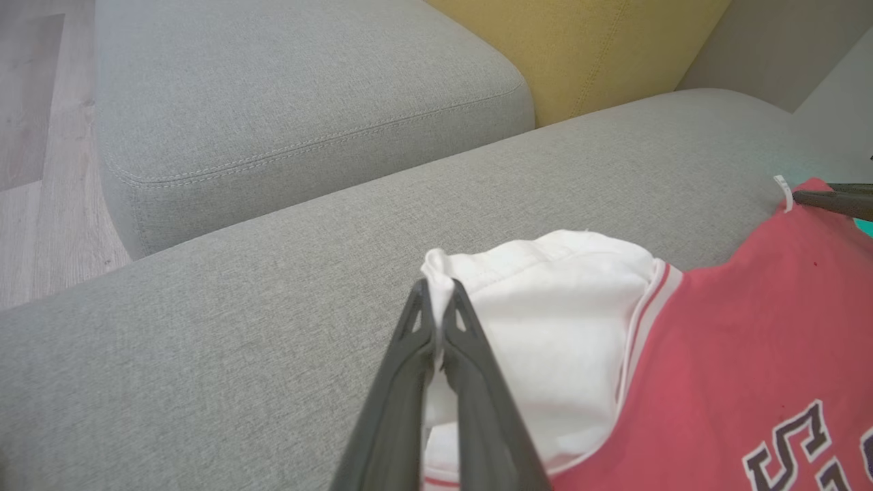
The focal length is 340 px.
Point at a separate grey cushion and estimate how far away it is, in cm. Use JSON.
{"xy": [307, 101], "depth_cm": 36.1}
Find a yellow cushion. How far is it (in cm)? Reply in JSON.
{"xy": [579, 48], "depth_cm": 46.9}
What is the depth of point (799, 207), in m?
0.26
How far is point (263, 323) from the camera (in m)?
0.18
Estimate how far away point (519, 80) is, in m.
0.49
